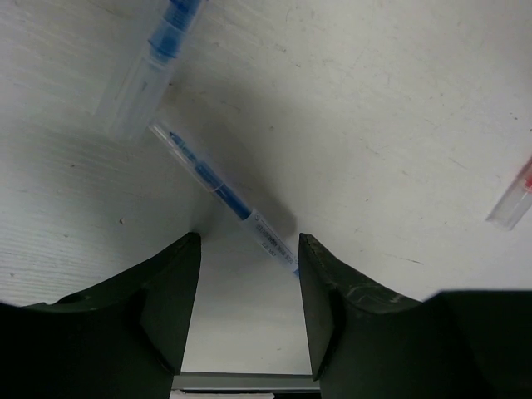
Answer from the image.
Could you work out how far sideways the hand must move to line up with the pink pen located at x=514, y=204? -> It's 5.8 inches right.
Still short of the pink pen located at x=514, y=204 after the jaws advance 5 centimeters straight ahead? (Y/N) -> N
